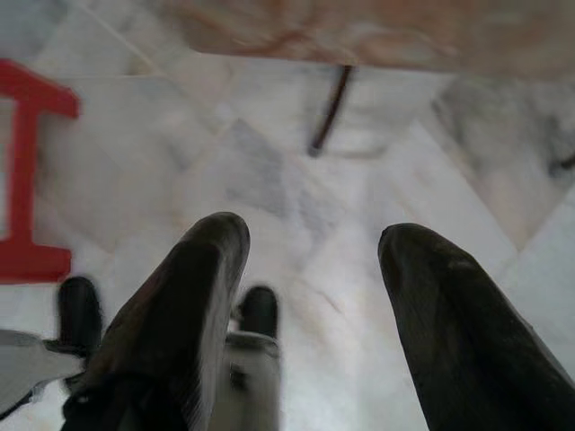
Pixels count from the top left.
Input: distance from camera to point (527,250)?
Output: Estimated at 65.7 cm.
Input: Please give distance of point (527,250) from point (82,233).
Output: I get 80.5 cm.
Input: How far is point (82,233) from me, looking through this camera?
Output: Roughly 62.6 cm.
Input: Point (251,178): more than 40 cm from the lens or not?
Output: yes
